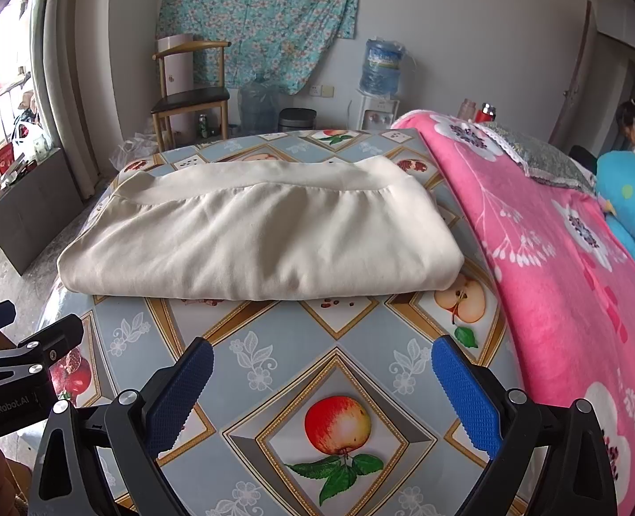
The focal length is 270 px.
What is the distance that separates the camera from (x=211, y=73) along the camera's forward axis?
138.1 centimetres

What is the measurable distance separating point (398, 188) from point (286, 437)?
1.147 feet

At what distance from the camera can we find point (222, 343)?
0.23 meters

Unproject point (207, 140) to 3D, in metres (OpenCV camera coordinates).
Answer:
(-0.719, -0.776, 1.574)

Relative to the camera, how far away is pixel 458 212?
37.9 cm

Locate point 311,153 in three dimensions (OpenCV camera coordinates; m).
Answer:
(-0.012, -0.206, 0.510)

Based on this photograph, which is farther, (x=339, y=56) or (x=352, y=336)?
(x=339, y=56)

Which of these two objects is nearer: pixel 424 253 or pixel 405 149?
pixel 424 253

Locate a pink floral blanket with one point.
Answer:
[559,261]

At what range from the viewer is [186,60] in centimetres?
117.4

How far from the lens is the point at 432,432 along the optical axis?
185mm

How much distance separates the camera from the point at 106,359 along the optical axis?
0.649 feet

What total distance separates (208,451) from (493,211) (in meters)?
0.50

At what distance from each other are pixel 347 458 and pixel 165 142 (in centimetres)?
167.6

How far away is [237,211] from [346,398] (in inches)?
8.95

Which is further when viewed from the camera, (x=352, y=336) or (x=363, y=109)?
(x=363, y=109)

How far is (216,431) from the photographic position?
17.5 cm

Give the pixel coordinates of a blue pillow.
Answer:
(634, 195)

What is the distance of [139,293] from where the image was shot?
0.791 feet
